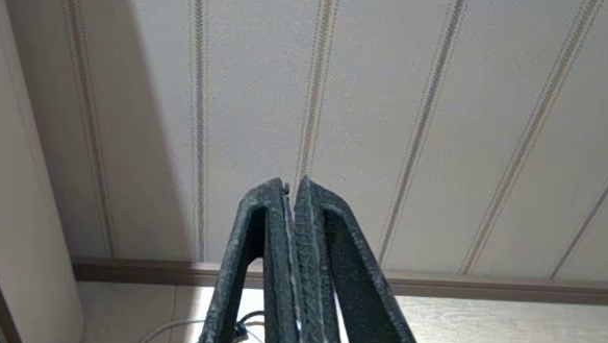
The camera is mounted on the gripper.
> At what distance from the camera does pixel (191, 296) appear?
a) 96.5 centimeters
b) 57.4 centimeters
a) 96.5 centimeters
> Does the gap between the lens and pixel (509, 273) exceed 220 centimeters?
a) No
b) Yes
a) No
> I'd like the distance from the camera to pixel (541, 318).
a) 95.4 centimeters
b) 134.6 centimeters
a) 95.4 centimeters
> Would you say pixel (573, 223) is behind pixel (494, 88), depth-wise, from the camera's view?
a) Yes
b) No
a) Yes
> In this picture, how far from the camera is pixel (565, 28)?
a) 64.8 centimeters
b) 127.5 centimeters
a) 64.8 centimeters
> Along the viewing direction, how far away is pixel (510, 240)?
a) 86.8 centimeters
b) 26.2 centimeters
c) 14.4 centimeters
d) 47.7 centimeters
a) 86.8 centimeters
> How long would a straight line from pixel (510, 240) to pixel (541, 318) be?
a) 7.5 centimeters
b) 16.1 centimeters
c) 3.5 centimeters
b) 16.1 centimeters
